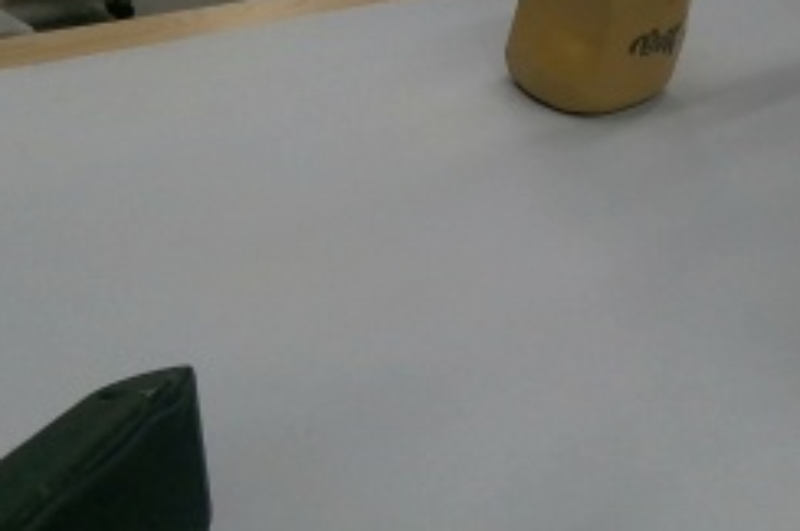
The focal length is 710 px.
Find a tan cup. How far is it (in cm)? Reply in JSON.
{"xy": [601, 4], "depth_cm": 29.9}
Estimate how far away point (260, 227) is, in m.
0.251
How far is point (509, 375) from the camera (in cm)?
20.8
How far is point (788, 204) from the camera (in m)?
0.288
